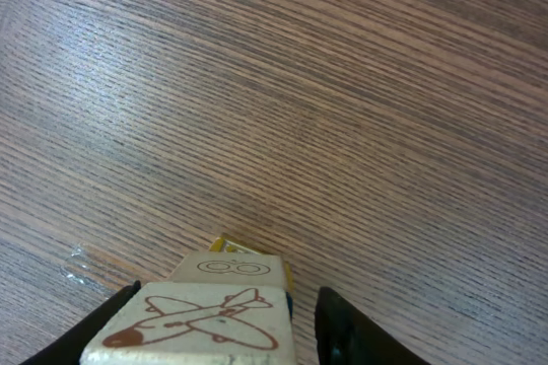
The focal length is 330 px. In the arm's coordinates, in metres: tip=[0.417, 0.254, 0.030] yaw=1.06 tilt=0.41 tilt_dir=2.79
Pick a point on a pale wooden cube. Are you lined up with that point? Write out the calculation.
Pale wooden cube: pixel (189, 323)
Going straight down, the gripper lands at: (234, 263)
Error right in the image ≈ -0.004 m
Error up in the image ≈ 0.009 m, ignoring height (the point only appears below the landing spot because of the viewpoint)
Image right, in the arm's axes = (cos(yaw), sin(yaw)) = (cos(1.06), sin(1.06)) = (0.489, 0.872)
Image up, in the arm's axes = (-sin(yaw), cos(yaw)) = (-0.872, 0.489)
Move = error right * image right + error up * image up = -0.004 * (0.489, 0.872) + 0.009 * (-0.872, 0.489) = (-0.010, 0.001) m
Goal = tip + move = (0.417, 0.254) + (-0.010, 0.001) = (0.407, 0.255) m
Distance to move = sqrt((-0.010)^2 + 0.001^2) = 0.010 m
Lined up (within 0.02 m)? 0.010 < 0.02, so yes
